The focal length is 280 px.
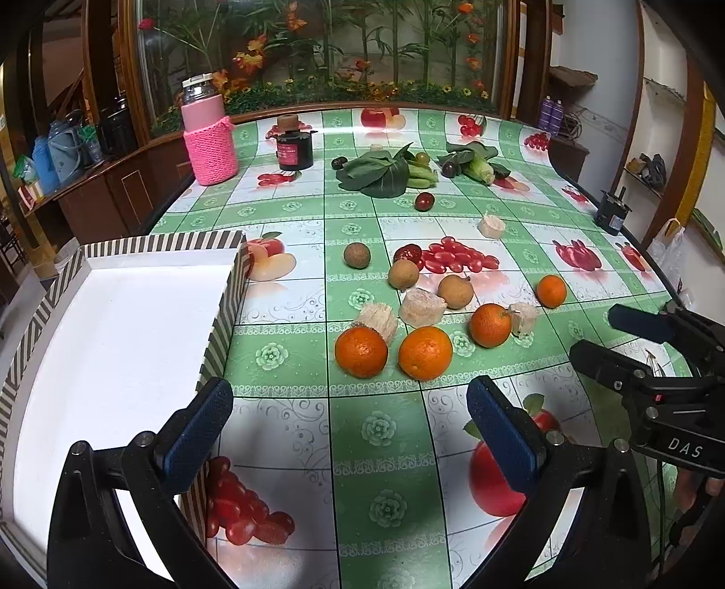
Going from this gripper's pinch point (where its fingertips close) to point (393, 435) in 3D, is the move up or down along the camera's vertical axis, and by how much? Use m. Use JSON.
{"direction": "down", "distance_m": 0.044}

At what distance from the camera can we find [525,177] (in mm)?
430

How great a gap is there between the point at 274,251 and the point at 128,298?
6.15 inches

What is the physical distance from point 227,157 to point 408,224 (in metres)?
0.304

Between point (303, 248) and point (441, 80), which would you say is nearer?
point (303, 248)

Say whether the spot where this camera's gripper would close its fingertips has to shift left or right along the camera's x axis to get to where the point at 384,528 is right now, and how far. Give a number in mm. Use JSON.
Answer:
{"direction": "right", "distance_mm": 18}

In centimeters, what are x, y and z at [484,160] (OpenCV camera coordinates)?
(21.4, -21.7, 36.8)

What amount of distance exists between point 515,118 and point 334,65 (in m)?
1.078

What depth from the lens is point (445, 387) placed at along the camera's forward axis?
166mm

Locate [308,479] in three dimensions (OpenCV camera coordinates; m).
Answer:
(-0.022, 0.099, 0.127)

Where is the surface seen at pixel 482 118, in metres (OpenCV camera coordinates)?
(0.284, -0.381, 0.456)

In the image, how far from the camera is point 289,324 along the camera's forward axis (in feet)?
0.665

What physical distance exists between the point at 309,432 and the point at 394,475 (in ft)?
0.177

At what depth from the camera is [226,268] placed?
23.8 centimetres

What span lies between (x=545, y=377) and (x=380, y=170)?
0.981 ft

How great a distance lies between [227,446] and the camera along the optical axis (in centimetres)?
13.7

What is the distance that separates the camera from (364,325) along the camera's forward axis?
17.2 centimetres

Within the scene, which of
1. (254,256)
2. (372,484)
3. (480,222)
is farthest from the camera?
(480,222)

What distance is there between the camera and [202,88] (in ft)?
0.928

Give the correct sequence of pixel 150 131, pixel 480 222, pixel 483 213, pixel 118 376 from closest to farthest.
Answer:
1. pixel 118 376
2. pixel 480 222
3. pixel 483 213
4. pixel 150 131

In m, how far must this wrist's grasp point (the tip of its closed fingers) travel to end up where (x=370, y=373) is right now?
0.034

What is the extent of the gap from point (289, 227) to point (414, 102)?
3.848 ft

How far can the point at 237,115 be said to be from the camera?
0.943 metres

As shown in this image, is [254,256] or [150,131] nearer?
[254,256]

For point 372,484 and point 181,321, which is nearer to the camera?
point 372,484

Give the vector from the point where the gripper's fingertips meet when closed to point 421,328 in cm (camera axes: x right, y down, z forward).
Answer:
(4.4, -1.6, 3.3)

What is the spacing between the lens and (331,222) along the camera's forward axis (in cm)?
29.4
